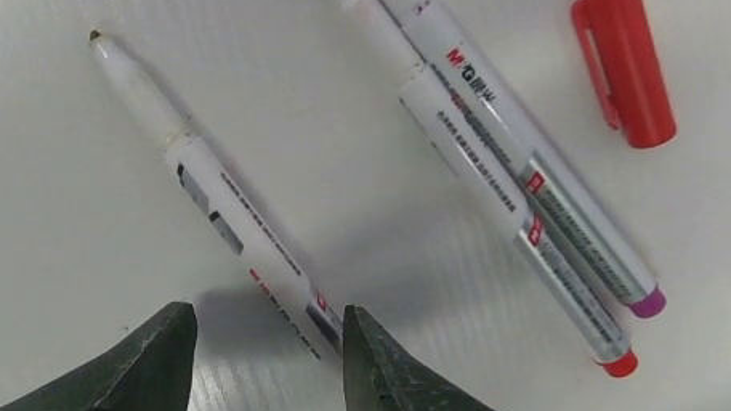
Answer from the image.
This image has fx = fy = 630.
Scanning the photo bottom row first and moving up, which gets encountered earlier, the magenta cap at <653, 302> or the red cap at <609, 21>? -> the magenta cap
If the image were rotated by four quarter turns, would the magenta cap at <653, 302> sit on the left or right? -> right
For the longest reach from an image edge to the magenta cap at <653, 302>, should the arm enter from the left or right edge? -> left
